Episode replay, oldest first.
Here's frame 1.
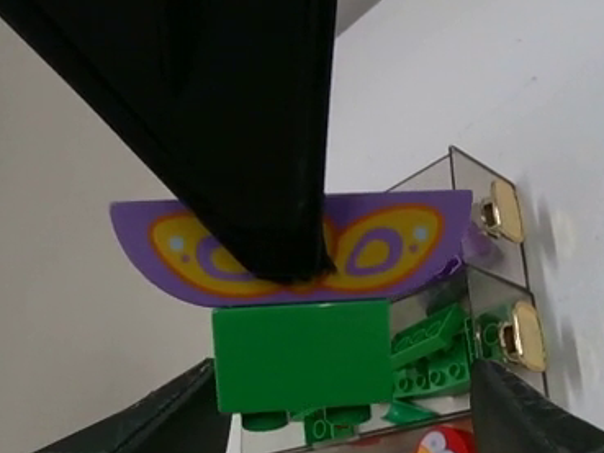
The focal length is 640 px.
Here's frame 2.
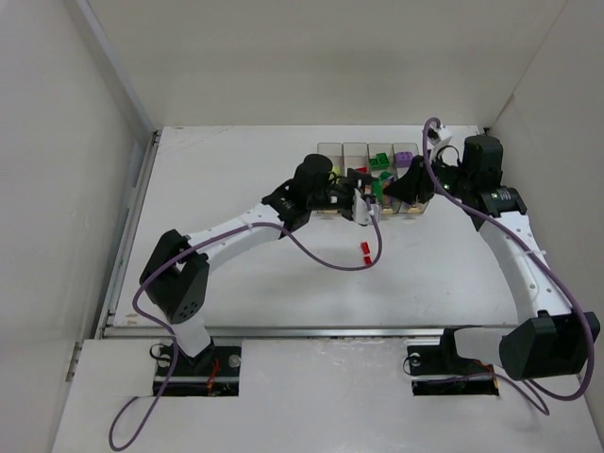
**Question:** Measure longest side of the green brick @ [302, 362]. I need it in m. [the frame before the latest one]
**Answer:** 0.03 m.

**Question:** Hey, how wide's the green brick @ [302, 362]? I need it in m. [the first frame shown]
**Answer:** 0.02 m.

